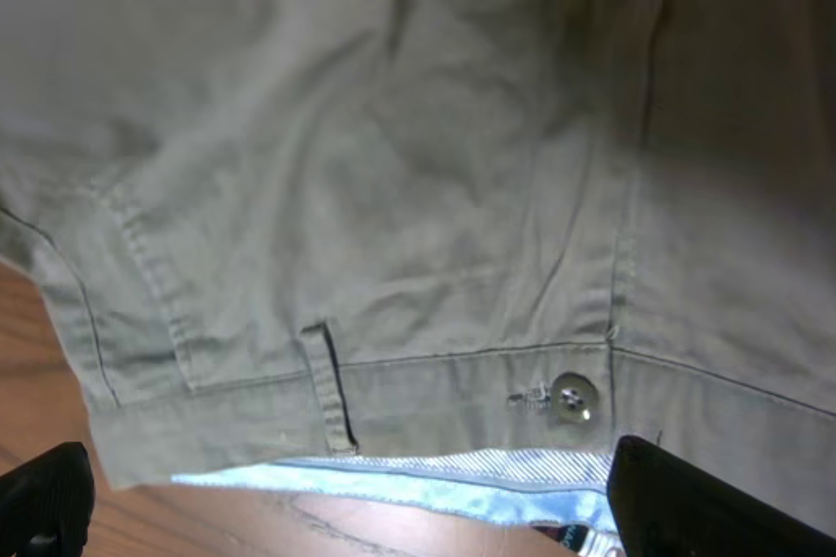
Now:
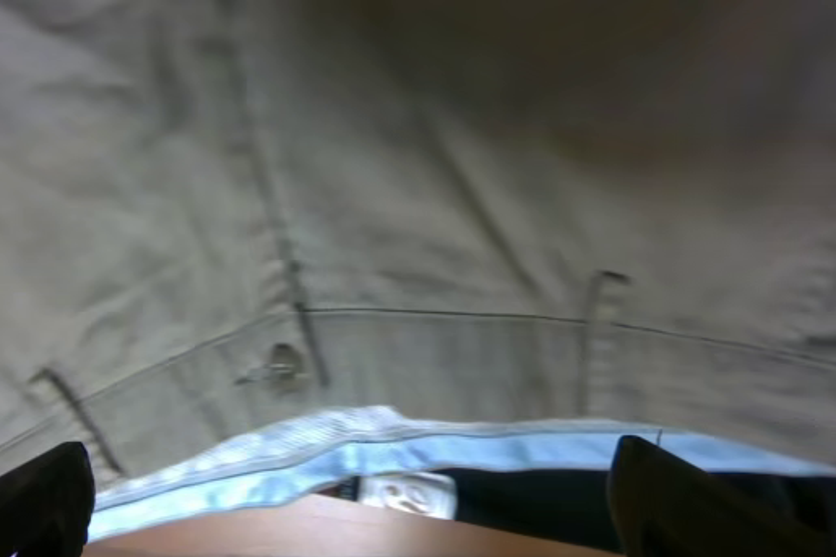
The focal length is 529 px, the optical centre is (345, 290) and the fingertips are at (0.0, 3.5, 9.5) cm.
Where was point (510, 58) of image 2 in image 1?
out of view
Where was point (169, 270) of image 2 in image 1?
[487, 268]
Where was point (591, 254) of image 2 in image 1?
out of view
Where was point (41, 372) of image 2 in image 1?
[317, 326]
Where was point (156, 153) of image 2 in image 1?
[520, 153]
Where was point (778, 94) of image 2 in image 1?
out of view
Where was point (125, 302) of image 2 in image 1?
[430, 287]
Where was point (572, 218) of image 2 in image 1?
out of view
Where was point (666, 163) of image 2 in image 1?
out of view
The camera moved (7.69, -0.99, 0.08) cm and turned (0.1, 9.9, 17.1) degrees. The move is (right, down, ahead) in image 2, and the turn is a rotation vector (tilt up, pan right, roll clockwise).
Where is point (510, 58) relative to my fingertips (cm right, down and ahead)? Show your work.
Same point in image 1: out of view, so can't triangulate
Estimated depth ~ 16.8 cm
Right of the camera = (x - centre x) * depth / focal length = (510 - 345) * 16.8 / 529 = 5.2 cm
Down from the camera = (y - centre y) * depth / focal length = (58 - 290) * 16.8 / 529 = -7.4 cm
Offset = (right, down, depth) - fingertips = (5.2, -7.4, 16.8) - (0.0, 3.5, 9.5) = (5.2, -10.9, 7.3) cm
Between the fingers? no
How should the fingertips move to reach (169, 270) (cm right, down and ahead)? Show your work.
Same point in image 1: (487, 268)
Lens distortion: small
Without the rotation = (487, 268) rotated by (-0.1, -9.9, -17.1) degrees = (382, 243)
Disparity in x = 382 - 169 = 213 px
Pixels from centre = 382 - 345 = 37 px
Depth = (focal length * move right - pixels from centre * move ahead) / disparity = (529 * 7.69 - 37 * 0.08) / 213 = (4068.01 - 2.96) / 213 = 4065.05 / 213 = 19.1 cm
Right of the camera = (x - centre x) * depth / focal length = (169 - 345) * 19.1 / 529 = -6.4 cm
Down from the camera = (y - centre y) * depth / focal length = (270 - 290) * 19.1 / 529 = -0.7 cm
Offset = (right, down, depth) - fingertips = (-6.4, -0.7, 19.1) - (0.0, 3.5, 9.5) = (-6.4, -4.2, 9.6) cm
Between the fingers? no
